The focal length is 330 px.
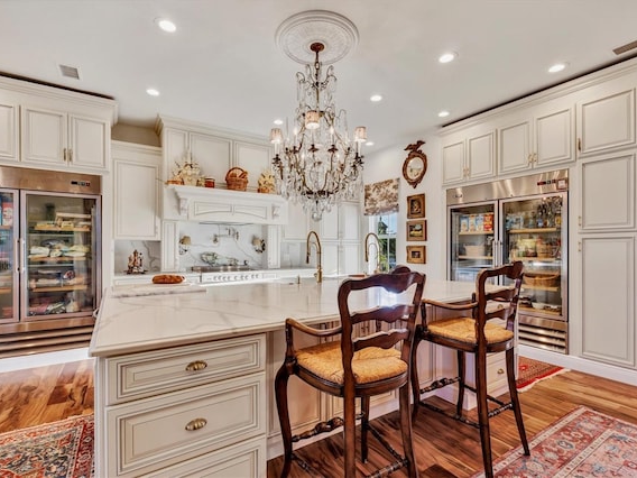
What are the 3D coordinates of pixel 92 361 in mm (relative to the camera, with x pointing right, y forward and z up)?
(-2458, 3562, -1334)

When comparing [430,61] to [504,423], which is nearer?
[504,423]

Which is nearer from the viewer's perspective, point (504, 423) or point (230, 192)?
point (504, 423)

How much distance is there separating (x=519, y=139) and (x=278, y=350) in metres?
3.54

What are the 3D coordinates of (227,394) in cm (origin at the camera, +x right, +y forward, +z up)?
(-38, 137, -65)

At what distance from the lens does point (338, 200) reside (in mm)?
2921

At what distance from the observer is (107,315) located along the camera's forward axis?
158cm

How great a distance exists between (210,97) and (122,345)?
124 inches

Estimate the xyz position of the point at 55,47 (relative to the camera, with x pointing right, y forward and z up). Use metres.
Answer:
(-2.14, 2.67, 1.56)

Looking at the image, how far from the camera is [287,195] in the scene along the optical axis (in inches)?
112

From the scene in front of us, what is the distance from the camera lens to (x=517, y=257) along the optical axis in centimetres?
377

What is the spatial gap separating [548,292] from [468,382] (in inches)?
73.2

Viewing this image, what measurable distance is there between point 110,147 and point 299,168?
2492 millimetres

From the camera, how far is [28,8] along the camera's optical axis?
2.21m

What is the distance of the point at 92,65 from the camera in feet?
9.61

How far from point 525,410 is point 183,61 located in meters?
3.95

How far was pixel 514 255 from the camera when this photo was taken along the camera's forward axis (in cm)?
382

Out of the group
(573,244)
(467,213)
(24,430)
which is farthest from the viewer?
(467,213)

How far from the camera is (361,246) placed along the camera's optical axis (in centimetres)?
606

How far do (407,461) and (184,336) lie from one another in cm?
117

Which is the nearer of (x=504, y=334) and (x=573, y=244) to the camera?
(x=504, y=334)

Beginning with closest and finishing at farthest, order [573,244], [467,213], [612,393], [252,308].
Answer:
[252,308], [612,393], [573,244], [467,213]

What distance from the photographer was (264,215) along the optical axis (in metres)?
4.88
